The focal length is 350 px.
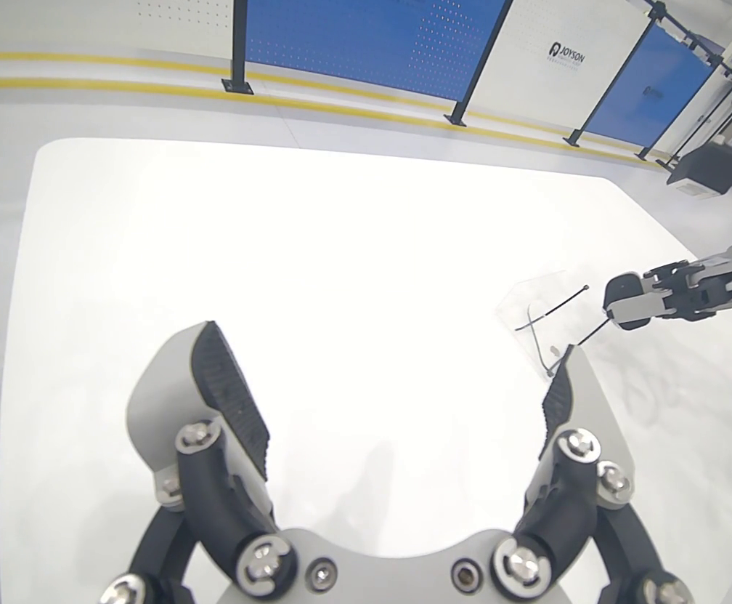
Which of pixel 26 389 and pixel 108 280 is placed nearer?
pixel 26 389

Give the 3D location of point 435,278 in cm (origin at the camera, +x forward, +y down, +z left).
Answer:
(36.6, -2.5, -7.4)

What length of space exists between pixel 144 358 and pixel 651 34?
3.961 metres

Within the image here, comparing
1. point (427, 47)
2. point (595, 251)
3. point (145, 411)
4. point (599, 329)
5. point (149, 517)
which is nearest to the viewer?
point (145, 411)

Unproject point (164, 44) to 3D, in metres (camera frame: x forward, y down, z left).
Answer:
(1.638, -1.150, 0.905)

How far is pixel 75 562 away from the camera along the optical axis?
15.5 cm

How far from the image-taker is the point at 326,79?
2.024m

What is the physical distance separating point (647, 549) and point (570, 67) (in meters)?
3.384

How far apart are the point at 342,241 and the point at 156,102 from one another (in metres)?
1.758

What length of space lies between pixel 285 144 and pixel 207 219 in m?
1.549

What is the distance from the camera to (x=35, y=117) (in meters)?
1.349

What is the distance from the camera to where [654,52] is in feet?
8.740

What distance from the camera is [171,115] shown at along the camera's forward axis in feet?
5.234

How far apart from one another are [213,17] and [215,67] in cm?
22.3

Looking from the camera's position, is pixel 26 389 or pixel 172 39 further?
pixel 172 39

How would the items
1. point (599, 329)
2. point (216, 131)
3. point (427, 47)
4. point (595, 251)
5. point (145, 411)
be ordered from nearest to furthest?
point (145, 411) < point (599, 329) < point (595, 251) < point (216, 131) < point (427, 47)

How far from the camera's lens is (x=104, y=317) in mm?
244

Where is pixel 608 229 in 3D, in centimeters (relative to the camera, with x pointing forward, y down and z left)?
(58.2, -13.0, -42.6)

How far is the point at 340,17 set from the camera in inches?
70.87

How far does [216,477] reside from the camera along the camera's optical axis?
0.071m

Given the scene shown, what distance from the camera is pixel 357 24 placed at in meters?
1.851

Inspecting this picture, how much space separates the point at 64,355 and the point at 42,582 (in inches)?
4.96
